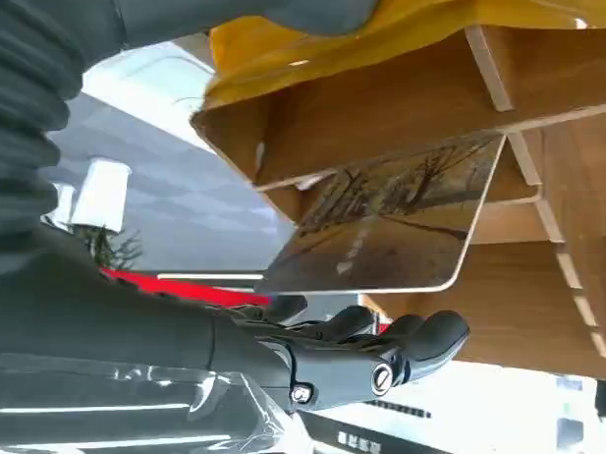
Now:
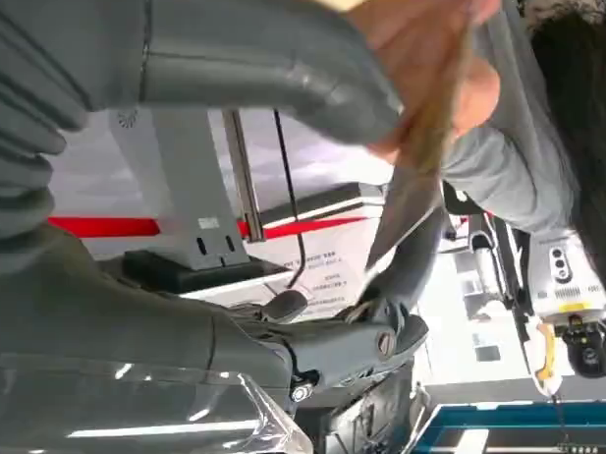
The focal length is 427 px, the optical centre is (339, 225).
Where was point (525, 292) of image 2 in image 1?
out of view
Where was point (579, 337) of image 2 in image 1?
out of view
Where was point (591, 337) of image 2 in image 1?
out of view
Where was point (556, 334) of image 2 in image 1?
out of view
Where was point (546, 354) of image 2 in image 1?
out of view
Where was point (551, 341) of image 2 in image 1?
out of view
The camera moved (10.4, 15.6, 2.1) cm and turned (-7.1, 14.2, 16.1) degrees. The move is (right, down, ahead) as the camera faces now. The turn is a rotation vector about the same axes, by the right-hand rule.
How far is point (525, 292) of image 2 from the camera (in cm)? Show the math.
Match in image 1: out of view, so can't triangulate
Depth ≈ 171.9 cm
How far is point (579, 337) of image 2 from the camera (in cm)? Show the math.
Match in image 1: out of view, so can't triangulate
Depth ≈ 170.4 cm
